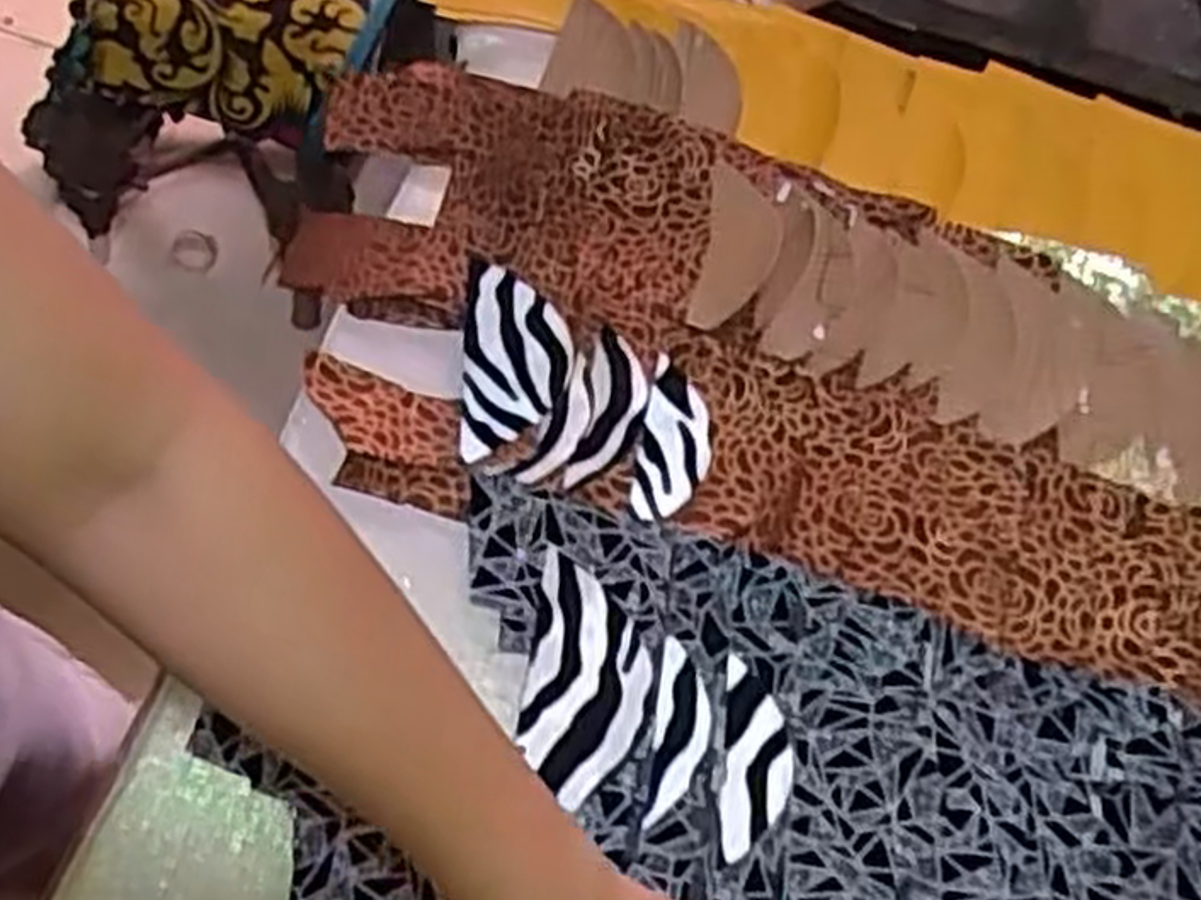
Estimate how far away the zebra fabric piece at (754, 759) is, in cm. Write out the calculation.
Endpoints: (742, 659), (726, 866)
Physical size ≈ 8.4 cm
Size in pixels = √((742 - 726)² + (866 - 659)²) = 208 px
Focal length ≈ 1260 px
Depth = focal length · physical size / size in pixels = 1260 · 8.4 / 208 = 50.9 cm
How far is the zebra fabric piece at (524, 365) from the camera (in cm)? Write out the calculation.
Endpoints: (481, 263), (476, 466)
Physical size ≈ 9.7 cm
Size in pixels = √((481 - 476)² + (466 - 263)²) = 203 px
Depth = focal length · physical size / size in pixels = 1260 · 9.7 / 203 = 60.2 cm
